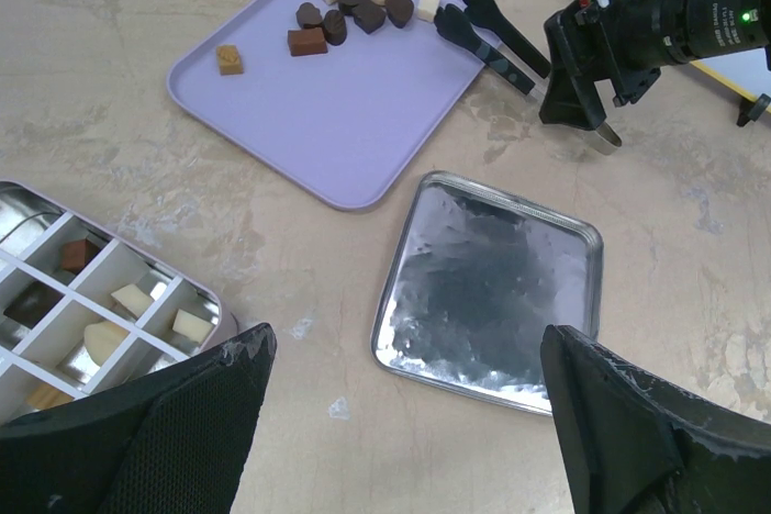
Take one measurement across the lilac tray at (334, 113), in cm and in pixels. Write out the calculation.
Actual size ≈ 22.2 cm
Edge pixels: (239, 13), (417, 151)
Apparent size = sqrt((417 - 239)^2 + (151 - 13)^2) = 225 px
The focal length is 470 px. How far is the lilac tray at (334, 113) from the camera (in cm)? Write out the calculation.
Distance from the camera = focal length * actual size / apparent size = 470 * 22.2 / 225 = 46.4 cm
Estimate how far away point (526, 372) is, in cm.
39.3
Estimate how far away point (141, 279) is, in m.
0.35
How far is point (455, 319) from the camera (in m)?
0.40
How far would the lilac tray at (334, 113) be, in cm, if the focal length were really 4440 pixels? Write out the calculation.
Distance from the camera = focal length * actual size / apparent size = 4440 * 22.2 / 225 = 438.1 cm
